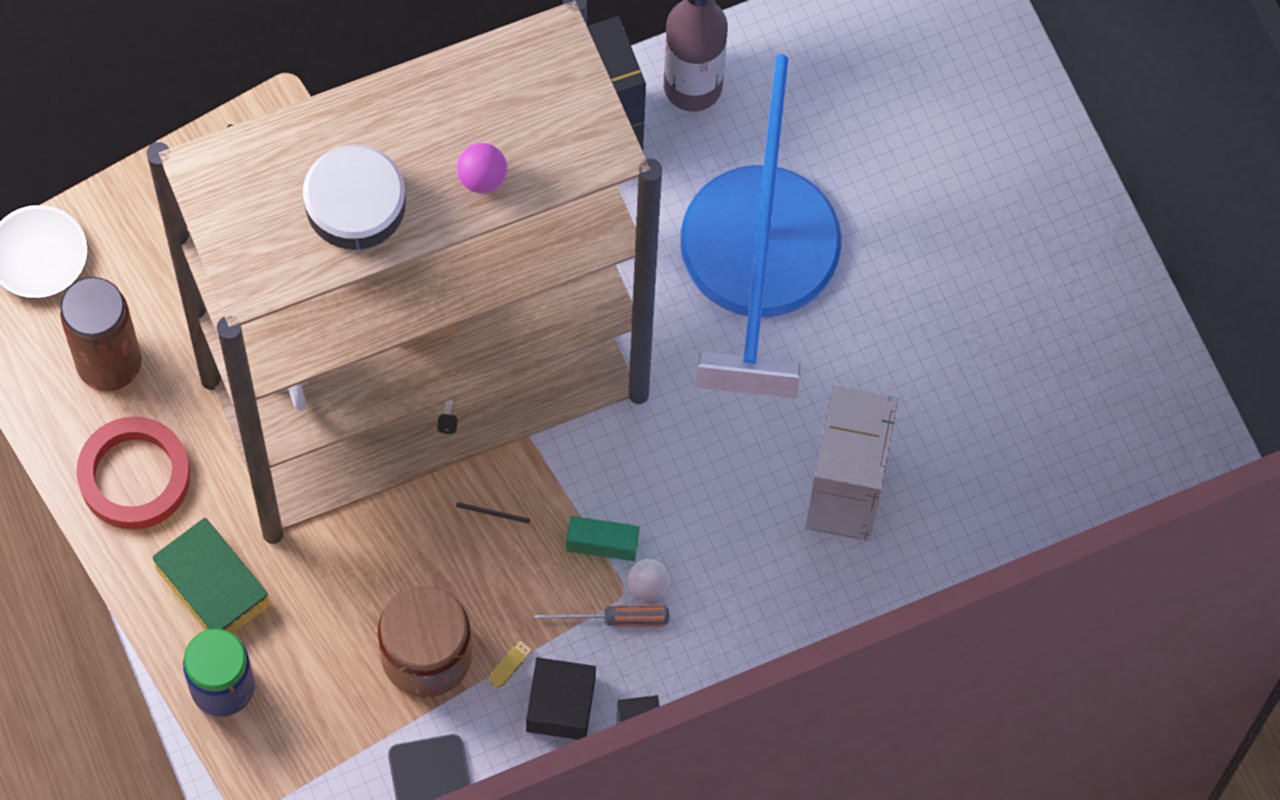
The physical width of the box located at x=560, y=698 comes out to 6 cm.
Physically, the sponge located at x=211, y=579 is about 11 cm in length.
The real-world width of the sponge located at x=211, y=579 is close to 7 cm.
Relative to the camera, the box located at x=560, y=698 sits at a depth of 389 cm.
